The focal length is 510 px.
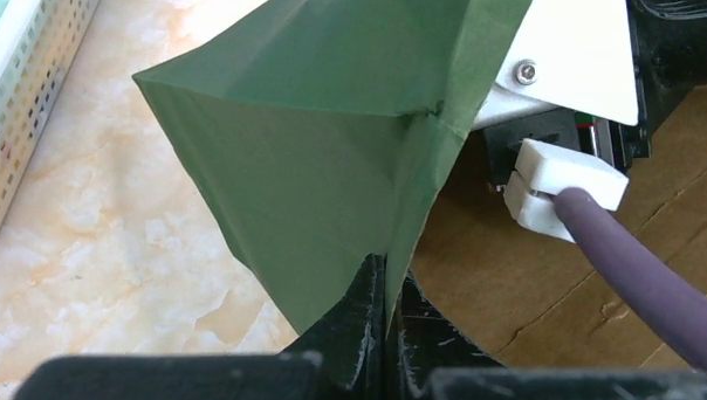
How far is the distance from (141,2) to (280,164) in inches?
13.36

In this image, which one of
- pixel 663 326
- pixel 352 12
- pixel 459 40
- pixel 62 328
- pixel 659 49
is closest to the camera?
pixel 663 326

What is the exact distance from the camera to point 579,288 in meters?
0.176

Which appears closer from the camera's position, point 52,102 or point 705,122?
point 705,122

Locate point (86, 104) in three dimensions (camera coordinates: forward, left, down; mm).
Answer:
(381, 195, -70)

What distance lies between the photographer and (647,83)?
0.156m

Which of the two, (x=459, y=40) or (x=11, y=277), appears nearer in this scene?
(x=459, y=40)

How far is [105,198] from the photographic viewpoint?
351mm

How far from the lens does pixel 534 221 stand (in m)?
0.103

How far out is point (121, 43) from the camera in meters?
0.404

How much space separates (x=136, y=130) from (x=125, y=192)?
0.161ft

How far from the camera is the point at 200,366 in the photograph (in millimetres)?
34

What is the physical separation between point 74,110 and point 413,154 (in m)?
0.350

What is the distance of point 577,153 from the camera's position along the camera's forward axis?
0.344ft

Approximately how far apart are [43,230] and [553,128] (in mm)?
340

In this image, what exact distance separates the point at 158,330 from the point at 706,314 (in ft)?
1.019

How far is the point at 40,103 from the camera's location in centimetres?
34.8

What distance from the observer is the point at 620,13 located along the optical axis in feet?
0.330

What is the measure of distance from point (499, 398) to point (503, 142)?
0.088 meters

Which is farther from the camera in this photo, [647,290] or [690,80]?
[690,80]

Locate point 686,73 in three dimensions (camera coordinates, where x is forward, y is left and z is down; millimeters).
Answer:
(155, -107, -41)

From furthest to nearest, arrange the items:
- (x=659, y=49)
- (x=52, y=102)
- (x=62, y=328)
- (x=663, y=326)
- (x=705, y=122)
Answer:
(x=52, y=102), (x=62, y=328), (x=705, y=122), (x=659, y=49), (x=663, y=326)

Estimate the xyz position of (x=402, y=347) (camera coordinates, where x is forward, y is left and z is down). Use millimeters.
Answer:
(83, -8, 24)
